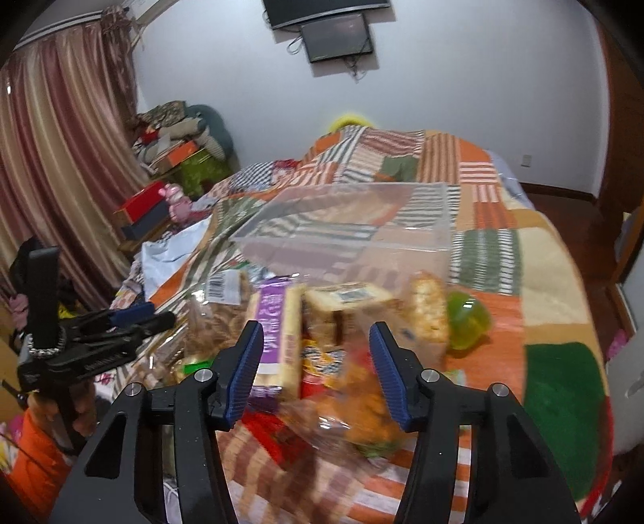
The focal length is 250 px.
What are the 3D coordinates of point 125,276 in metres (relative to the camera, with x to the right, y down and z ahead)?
(-1.301, 0.061, 1.354)

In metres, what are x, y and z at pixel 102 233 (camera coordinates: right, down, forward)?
(-1.429, -0.230, 1.214)

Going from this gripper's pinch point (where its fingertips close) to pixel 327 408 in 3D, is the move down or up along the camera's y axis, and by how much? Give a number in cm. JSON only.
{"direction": "down", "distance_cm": 4.9}

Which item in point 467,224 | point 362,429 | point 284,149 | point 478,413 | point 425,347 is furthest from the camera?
point 284,149

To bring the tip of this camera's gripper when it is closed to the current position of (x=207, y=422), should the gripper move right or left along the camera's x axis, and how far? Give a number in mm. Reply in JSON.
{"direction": "left", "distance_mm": 32}

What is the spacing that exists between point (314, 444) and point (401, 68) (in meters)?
1.64

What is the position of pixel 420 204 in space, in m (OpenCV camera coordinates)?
(0.145, -0.087, 0.311)

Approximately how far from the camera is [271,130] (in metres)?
1.53

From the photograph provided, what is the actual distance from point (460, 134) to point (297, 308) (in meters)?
1.64

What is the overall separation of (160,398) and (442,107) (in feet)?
5.55

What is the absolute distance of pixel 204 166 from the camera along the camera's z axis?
4.886 feet

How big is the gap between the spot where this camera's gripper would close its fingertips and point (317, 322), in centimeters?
6.2

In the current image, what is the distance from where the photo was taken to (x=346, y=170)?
592 millimetres

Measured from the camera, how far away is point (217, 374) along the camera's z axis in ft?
0.26

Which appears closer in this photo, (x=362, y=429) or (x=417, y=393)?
(x=417, y=393)

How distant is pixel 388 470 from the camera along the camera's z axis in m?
0.12

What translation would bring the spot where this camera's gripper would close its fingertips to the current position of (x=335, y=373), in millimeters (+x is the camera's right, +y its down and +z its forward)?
(14, 41, 41)

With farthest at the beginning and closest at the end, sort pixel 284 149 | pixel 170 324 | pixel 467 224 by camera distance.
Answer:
pixel 284 149, pixel 467 224, pixel 170 324

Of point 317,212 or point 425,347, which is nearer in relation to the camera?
point 425,347

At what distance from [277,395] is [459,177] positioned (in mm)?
631

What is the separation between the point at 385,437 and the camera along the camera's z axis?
10.6 centimetres

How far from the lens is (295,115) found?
4.657 feet

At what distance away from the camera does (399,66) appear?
40.66 inches

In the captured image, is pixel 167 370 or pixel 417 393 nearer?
pixel 417 393

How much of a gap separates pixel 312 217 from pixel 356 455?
1.125ft

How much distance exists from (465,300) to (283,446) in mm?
177

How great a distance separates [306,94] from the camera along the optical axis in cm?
130.4
